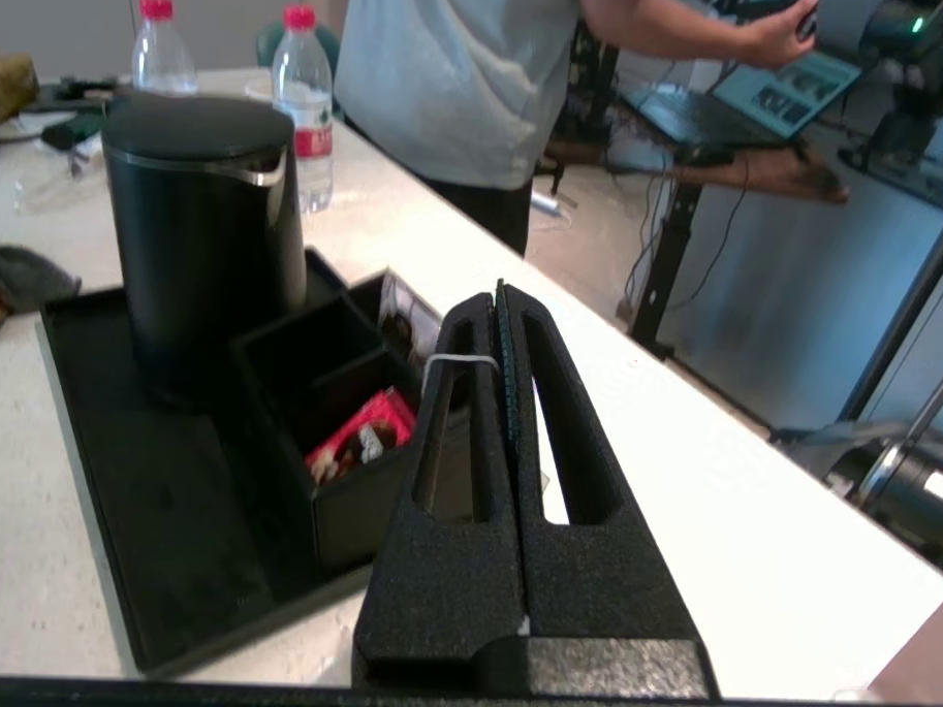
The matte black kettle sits 38.5 cm from the camera.
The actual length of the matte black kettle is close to 20.1 cm.
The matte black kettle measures 11.7 cm across.
